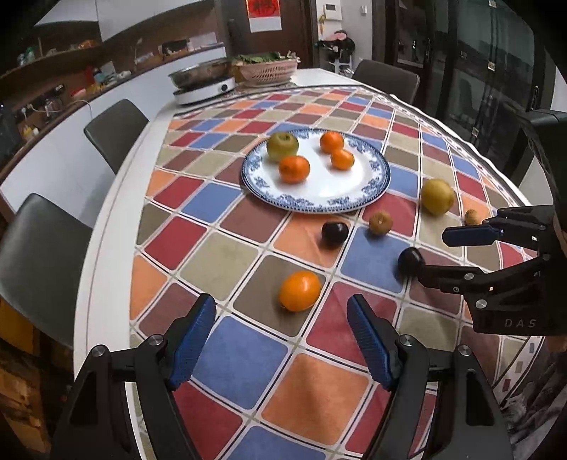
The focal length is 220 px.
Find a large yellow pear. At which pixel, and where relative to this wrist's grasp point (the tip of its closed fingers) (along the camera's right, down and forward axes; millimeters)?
[437,196], offset (189, -88, 81)

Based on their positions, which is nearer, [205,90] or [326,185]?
[326,185]

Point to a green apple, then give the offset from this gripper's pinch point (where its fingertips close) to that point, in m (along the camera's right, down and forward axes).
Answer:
(282, 146), offset (0.003, -0.167, 0.156)

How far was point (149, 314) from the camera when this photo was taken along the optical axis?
7.47 inches

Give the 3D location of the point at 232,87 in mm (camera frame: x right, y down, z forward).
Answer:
(-180, -570, 649)

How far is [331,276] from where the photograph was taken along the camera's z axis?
203 mm

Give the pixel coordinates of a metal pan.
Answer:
(204, 80)

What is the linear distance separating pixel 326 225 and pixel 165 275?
0.18 m

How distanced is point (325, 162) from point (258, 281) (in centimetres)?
20.8

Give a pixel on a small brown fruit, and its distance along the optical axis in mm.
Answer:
[380,222], 211 mm

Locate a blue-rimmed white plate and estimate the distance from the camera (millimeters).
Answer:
(354, 203), 240 millimeters

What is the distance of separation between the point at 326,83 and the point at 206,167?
0.66 metres

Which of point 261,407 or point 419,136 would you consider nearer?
point 261,407

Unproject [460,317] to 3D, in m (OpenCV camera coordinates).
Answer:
(0.184, 0.079, 0.156)

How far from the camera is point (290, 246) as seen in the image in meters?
0.23

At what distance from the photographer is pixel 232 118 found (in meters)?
0.47

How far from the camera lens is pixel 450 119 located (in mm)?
983

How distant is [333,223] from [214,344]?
161 mm

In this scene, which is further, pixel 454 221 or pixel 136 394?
pixel 454 221

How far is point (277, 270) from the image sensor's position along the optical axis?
0.697 feet

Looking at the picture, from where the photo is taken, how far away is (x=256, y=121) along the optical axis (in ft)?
1.45

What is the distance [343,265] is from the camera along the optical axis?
209 millimetres
